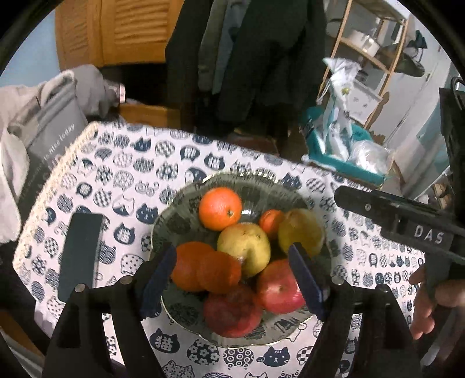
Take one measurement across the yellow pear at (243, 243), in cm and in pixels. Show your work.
Real size ≈ 6.8 cm
Opposite edges: (227, 226), (265, 267)
Apparent size = √((265 - 227)² + (267 - 226)²) = 56 px
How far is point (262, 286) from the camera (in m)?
0.190
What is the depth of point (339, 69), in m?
0.323
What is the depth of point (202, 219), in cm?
23.8
